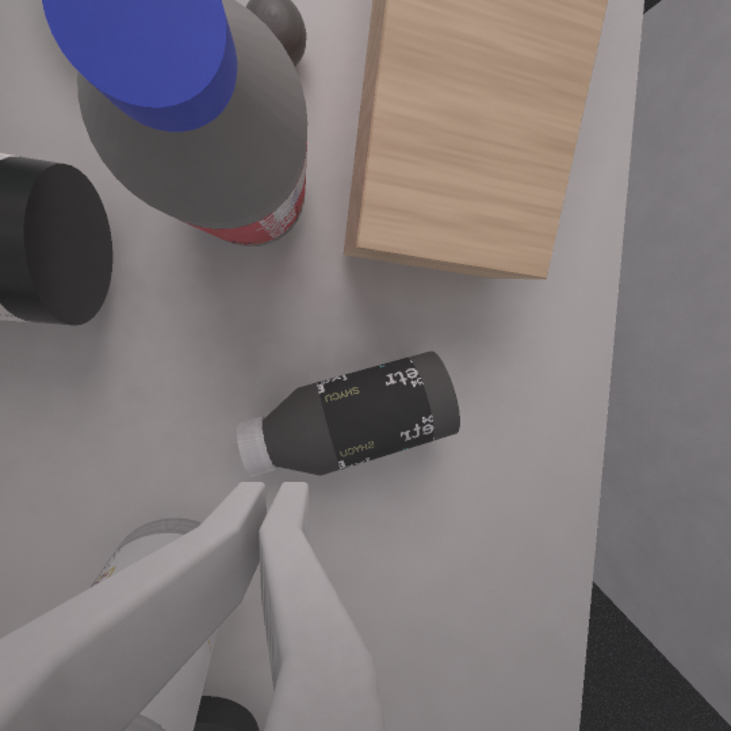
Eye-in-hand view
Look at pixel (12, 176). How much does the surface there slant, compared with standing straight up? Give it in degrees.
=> 47
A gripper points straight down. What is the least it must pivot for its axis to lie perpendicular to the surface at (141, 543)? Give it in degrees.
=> 89
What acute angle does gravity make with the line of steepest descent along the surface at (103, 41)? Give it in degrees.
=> 90
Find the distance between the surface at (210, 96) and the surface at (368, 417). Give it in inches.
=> 6
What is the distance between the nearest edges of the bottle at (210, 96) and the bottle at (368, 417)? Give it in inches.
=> 3
